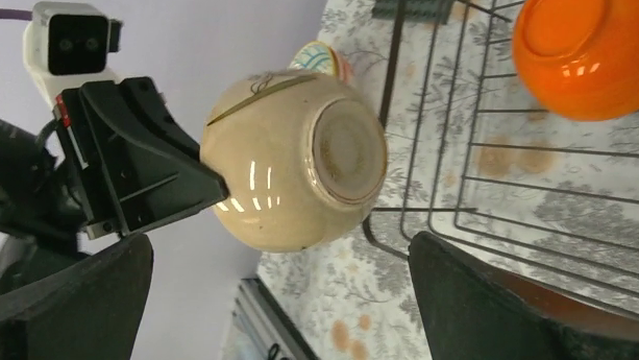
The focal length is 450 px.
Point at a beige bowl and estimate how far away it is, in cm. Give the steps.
Pixel: (292, 139)
Opposite edges: (273, 72), (317, 243)
Span in the image = sqrt((317 - 273)**2 + (243 - 72)**2) = 177 px
Physical span ~ 9.9 cm
Depth = focal length * physical span / span in the image = 450 * 9.9 / 177 = 25.2 cm
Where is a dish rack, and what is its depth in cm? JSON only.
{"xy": [581, 201], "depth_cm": 33.8}
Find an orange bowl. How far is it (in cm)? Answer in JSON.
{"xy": [614, 21], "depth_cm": 26.1}
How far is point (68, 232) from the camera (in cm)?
35.8
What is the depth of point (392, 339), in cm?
50.0
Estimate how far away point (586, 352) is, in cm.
6.2
